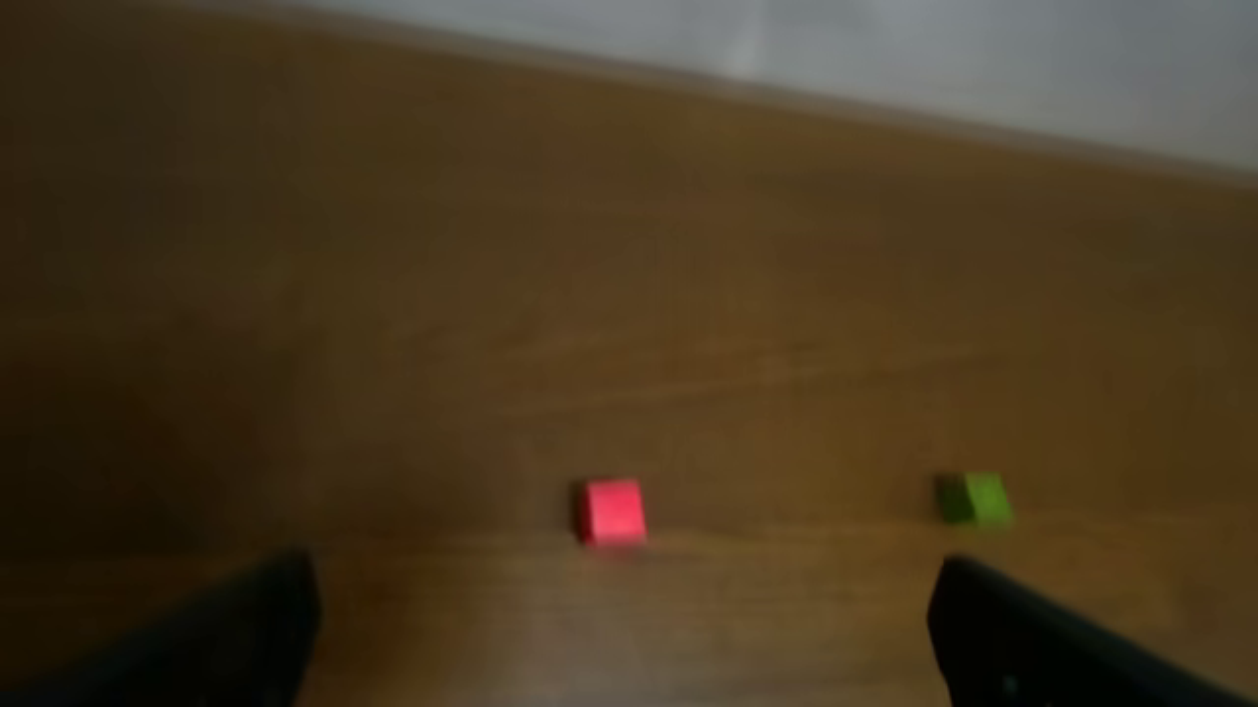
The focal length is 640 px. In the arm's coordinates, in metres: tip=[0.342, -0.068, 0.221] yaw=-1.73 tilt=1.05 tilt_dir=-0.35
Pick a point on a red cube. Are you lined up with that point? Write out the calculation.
Red cube: pixel (614, 521)
Going straight down, the gripper lands at: (483, 684)
Offset right in the image: about 0.054 m
Offset up in the image: about 0.079 m
Image right, in the arm's axes = (cos(yaw), sin(yaw)) = (cos(-1.73), sin(-1.73)) = (-0.159, -0.987)
Image up, in the arm's axes = (-sin(yaw), cos(yaw)) = (0.987, -0.159)
Move = offset right * image right + offset up * image up = 0.054 * (-0.159, -0.987) + 0.079 * (0.987, -0.159) = (0.069, -0.066) m
Goal = tip + move = (0.342, -0.068) + (0.069, -0.066) = (0.411, -0.134) m
Length of the move = sqrt(0.069^2 + (-0.066)^2) = 0.095 m
Lined up (within 0.02 m)? 0.095 >= 0.02, so no
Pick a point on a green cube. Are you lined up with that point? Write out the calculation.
Green cube: pixel (972, 497)
Going straight down, the gripper lands at: (483, 684)
Offset right in the image: about 0.270 m
Offset up in the image: about 0.115 m
Image right, in the arm's axes = (cos(yaw), sin(yaw)) = (cos(-1.73), sin(-1.73)) = (-0.159, -0.987)
Image up, in the arm's axes = (-sin(yaw), cos(yaw)) = (0.987, -0.159)
Move = offset right * image right + offset up * image up = 0.270 * (-0.159, -0.987) + 0.115 * (0.987, -0.159) = (0.071, -0.285) m
Goal = tip + move = (0.342, -0.068) + (0.071, -0.285) = (0.413, -0.353) m
Length of the move = sqrt(0.071^2 + (-0.285)^2) = 0.294 m
Lined up (within 0.02 m)? 0.294 >= 0.02, so no
